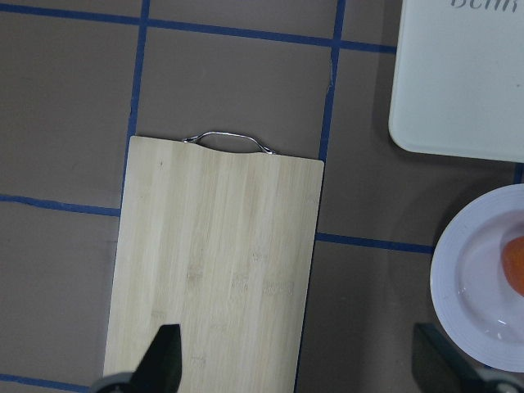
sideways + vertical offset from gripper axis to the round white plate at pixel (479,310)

9.8 in to the right, 4.5 in down

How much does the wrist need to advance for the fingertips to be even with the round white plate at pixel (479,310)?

11.6 in

